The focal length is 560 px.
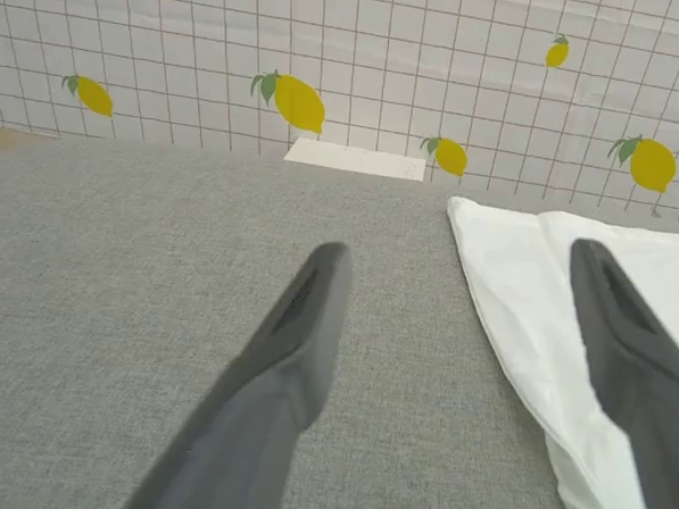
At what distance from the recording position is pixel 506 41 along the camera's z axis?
76.5cm

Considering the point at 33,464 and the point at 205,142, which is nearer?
the point at 33,464

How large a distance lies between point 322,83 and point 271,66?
0.264 feet

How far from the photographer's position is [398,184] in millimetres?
403

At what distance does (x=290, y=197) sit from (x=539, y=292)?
17.3 cm

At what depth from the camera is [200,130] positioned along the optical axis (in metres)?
0.957

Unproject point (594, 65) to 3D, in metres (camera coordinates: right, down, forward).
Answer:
(0.368, -0.277, 0.755)

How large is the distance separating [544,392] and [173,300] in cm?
17.8

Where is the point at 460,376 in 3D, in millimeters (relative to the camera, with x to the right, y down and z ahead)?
(53, 54, 246)

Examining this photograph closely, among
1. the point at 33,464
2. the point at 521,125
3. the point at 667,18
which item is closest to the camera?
the point at 33,464

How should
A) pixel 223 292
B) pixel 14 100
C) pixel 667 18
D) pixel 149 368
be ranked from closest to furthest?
pixel 149 368 → pixel 223 292 → pixel 667 18 → pixel 14 100

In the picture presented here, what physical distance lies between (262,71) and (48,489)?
758 millimetres

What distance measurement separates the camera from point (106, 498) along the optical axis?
0.673 ft

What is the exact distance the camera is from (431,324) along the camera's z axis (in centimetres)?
27.5

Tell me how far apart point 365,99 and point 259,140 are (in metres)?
0.190

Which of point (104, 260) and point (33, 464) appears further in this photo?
point (104, 260)

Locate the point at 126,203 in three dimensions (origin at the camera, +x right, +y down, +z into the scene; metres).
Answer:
(-0.128, -0.032, 0.364)

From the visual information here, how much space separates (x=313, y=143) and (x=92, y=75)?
360 mm

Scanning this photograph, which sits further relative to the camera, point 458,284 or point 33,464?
point 458,284

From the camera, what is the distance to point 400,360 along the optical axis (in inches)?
9.97

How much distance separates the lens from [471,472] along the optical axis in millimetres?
208

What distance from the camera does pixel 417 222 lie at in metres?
0.358

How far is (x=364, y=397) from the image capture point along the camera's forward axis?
23.7cm
